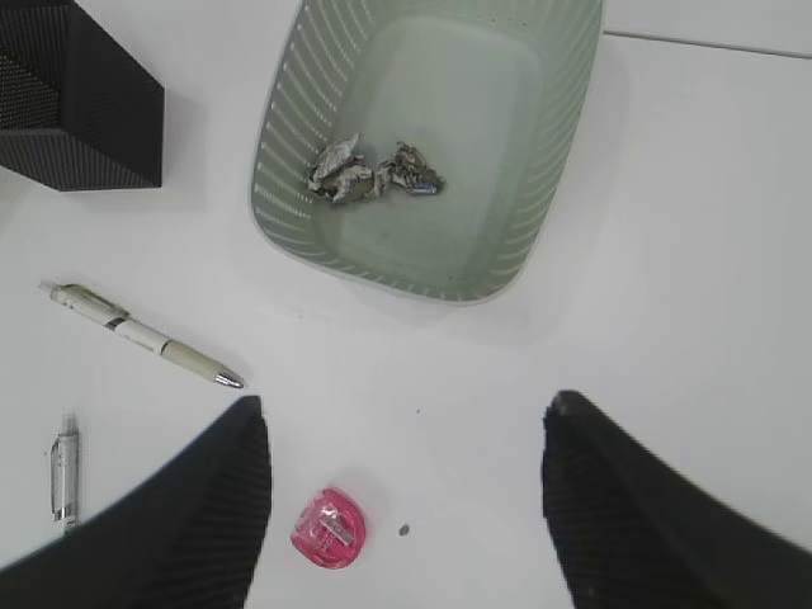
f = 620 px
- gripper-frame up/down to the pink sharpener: 0.21m down
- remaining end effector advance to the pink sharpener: 0.17m
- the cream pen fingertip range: 0.32m
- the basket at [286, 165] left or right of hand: left
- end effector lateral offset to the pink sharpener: 0.04m to the left
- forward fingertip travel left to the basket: 0.26m
